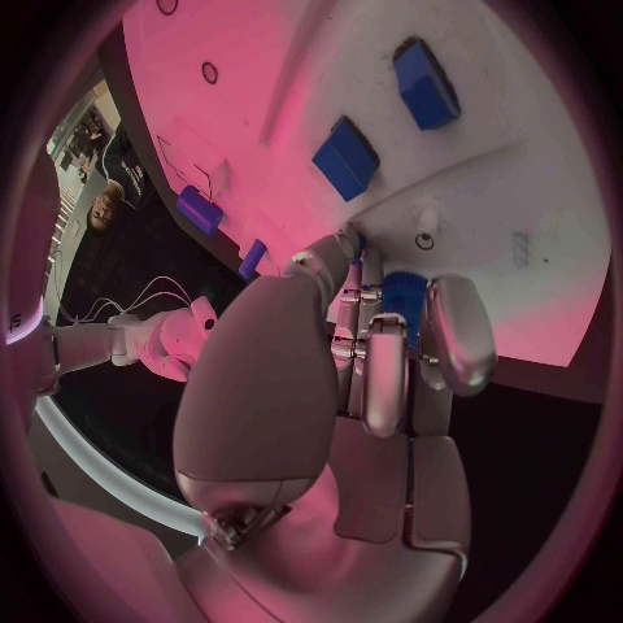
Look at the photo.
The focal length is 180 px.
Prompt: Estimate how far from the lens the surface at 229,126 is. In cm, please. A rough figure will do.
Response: Looks like 8 cm.

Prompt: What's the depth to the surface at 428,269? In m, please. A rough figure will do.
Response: 0.10 m, roughly.

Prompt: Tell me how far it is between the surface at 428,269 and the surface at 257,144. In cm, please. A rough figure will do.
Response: That's roughly 13 cm.

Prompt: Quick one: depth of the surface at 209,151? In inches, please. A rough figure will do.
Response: Its depth is about 4 in.

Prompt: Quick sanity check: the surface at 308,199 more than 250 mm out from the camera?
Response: nope

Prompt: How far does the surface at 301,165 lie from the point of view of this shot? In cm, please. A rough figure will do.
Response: It's roughly 9 cm from the lens.

